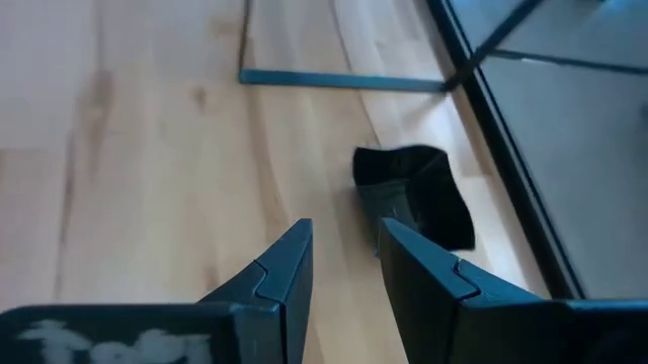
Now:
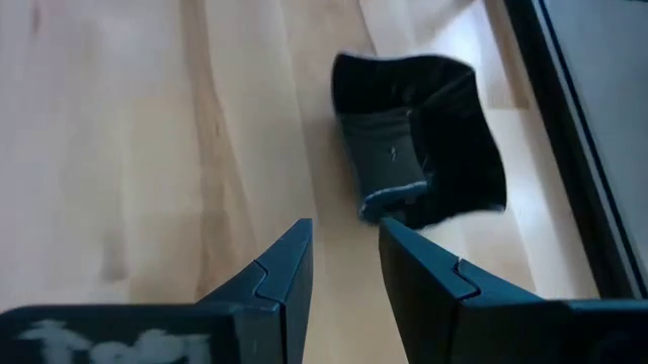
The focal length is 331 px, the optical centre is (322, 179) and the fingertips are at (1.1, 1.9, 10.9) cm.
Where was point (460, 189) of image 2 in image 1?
[442, 234]
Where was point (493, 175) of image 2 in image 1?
[464, 222]
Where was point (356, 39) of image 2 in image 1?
[364, 134]
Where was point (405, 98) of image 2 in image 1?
[401, 172]
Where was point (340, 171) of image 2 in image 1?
[359, 227]
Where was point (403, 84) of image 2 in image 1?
[399, 163]
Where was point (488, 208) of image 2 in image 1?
[463, 247]
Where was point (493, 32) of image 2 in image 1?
[462, 123]
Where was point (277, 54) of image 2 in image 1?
[312, 146]
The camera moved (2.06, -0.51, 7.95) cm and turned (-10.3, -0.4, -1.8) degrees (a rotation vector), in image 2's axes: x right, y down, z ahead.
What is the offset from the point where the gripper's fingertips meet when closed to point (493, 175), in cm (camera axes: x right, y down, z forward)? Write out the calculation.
Match in image 1: (464, 222)
Lens distortion: small
Without the rotation = (464, 222) rotated by (10.3, 0.4, 1.8) degrees = (465, 167)
Parallax in x = 465 - 493 = -28 px
Pixels from centre = 465 - 322 = 143 px
Depth = (focal length * move right - pixels from centre * move ahead) / parallax = (331 * 2.06 - 143 * 7.95) / (-28) = (681.86 - 1136.85) / (-28) = -454.99 / (-28) = 16.2 cm
Right of the camera = (x - centre x) * depth / focal length = (493 - 322) * 16.2 / 331 = 8.4 cm
Down from the camera = (y - centre y) * depth / focal length = (175 - 179) * 16.2 / 331 = -0.2 cm
From the fingertips = (right, down, depth) - fingertips = (8.4, -0.2, 16.2) - (1.1, 1.9, 10.9) = (7.3, -2.1, 5.3) cm
Would the fingertips close on that exact spot? no
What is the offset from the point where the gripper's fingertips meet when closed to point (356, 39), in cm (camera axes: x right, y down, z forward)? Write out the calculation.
Match in image 1: (364, 134)
Lens distortion: small
Without the rotation = (364, 134) rotated by (10.3, 0.4, 1.8) degrees = (371, 73)
Parallax in y = 73 - 39 = 34 px
Pixels from centre = 73 - 179 = -106 px
Depth = (focal length * move down - pixels from centre * move ahead) / parallax = (331 * (-0.51) - (-106) * 7.95) / 34 = (-168.81 - (-842.7)) / 34 = 673.89 / 34 = 19.8 cm
Right of the camera = (x - centre x) * depth / focal length = (356 - 322) * 19.8 / 331 = 2.0 cm
Down from the camera = (y - centre y) * depth / focal length = (39 - 179) * 19.8 / 331 = -8.4 cm
From the fingertips = (right, down, depth) - fingertips = (2.0, -8.4, 19.8) - (1.1, 1.9, 10.9) = (0.9, -10.3, 8.9) cm
Would the fingertips close on that exact spot? no
